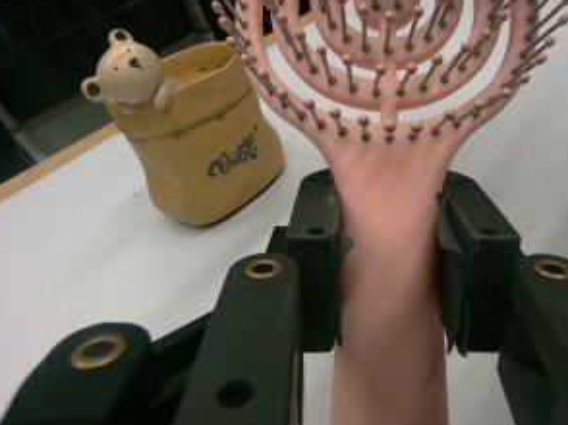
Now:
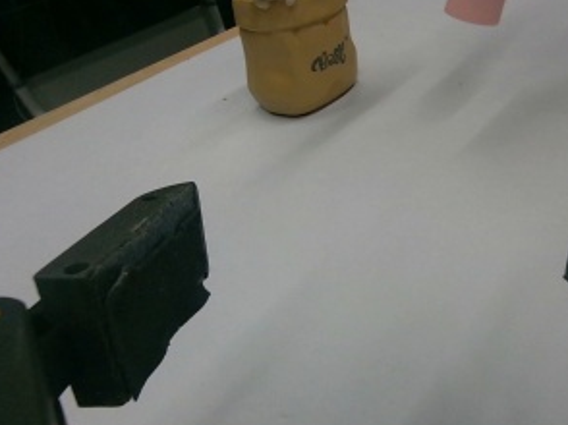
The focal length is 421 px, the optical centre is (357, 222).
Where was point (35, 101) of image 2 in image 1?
[35, 145]
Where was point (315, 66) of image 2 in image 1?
[214, 171]
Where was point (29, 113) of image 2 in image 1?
[31, 157]
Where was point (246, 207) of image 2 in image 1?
hidden
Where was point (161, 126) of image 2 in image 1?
[60, 236]
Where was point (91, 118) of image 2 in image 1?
out of view
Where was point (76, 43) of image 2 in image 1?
[72, 82]
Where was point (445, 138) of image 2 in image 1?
hidden
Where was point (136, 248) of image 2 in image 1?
on the gripper
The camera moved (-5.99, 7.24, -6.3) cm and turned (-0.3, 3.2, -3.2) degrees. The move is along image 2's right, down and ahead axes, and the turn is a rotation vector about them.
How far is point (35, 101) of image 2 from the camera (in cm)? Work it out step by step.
Same point in image 1: (35, 145)
Lens distortion: small
Corrected for the turn = (35, 145) rotated by (0.3, -3.2, 3.2) degrees = (1, 120)
Parallax in x = 1 − 35 = -34 px
Pixels from centre = 1 − 357 = -356 px
Depth = (focal length × move right − pixels from centre × move ahead) / parallax = (421 × (-5.99) − (-356) × (-6.3)) / (-34) = (-2521.79 − 2242.8) / (-34) = -4764.59 / (-34) = 140.1 cm
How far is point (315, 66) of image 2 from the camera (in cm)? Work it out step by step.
Same point in image 1: (214, 171)
Lens distortion: small
Corrected for the turn = (214, 171) rotated by (0.3, -3.2, 3.2) degrees = (190, 159)
Parallax in x = 190 − 315 = -125 px
Pixels from centre = 190 − 357 = -167 px
Depth = (focal length × move right − pixels from centre × move ahead) / parallax = (421 × (-5.99) − (-167) × (-6.3)) / (-125) = (-2521.79 − 1052.1) / (-125) = -3573.89 / (-125) = 28.6 cm
